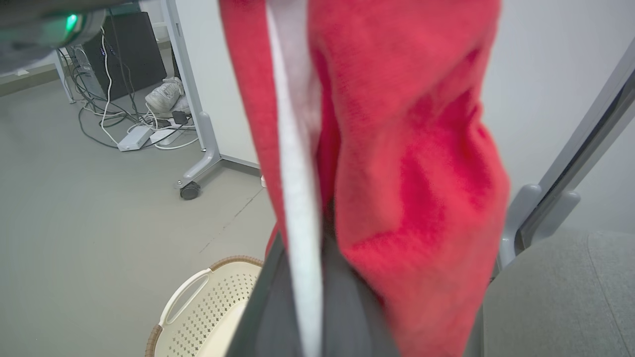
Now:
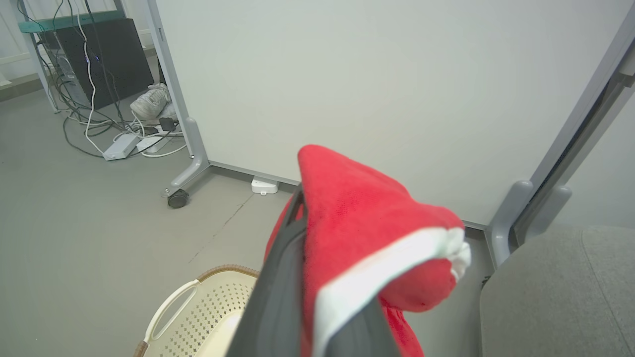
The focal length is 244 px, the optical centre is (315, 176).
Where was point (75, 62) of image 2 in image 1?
[91, 53]
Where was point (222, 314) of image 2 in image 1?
[231, 303]
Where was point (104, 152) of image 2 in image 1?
[118, 143]
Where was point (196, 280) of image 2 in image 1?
[209, 269]
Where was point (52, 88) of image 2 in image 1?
[69, 78]
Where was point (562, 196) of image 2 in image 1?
[570, 201]
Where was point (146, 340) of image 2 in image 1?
[160, 324]
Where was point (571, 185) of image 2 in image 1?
[580, 190]
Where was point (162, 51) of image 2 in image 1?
[178, 46]
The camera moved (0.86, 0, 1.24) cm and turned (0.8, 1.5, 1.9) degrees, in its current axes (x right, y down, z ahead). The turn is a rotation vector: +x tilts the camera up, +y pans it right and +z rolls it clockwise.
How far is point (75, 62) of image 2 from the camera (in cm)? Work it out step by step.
Match in image 1: (91, 53)
Lens distortion: too large to triangulate
Estimated depth ≈ 118.2 cm
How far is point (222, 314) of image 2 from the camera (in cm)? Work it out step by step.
Match in image 1: (231, 303)
Lens distortion: small
Corrected for the turn = (231, 303) rotated by (-0.8, -1.5, -1.9) degrees = (228, 311)
Disparity in x = 228 - 222 = 6 px, too small to triangulate
Estimated depth ≈ 50.7 cm
